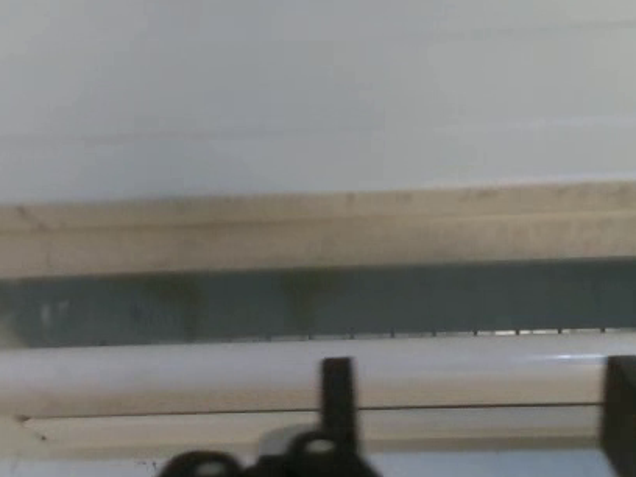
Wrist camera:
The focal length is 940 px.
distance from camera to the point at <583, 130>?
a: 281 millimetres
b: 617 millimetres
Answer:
a
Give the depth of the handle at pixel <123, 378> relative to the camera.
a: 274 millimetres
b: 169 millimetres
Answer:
a
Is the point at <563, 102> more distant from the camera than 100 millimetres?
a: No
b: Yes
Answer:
b
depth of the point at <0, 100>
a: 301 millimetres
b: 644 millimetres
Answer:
a
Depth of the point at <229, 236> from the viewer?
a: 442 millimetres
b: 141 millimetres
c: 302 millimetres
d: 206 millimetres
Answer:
c
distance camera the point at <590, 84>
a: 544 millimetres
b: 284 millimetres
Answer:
b
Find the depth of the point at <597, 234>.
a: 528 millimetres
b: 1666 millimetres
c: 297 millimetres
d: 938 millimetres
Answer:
c
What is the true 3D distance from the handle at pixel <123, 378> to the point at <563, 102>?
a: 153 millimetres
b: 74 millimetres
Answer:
a
